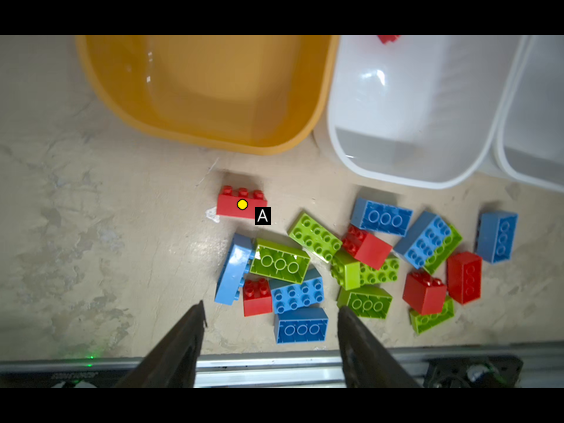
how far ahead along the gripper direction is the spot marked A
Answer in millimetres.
110
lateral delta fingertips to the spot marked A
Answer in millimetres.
left 26
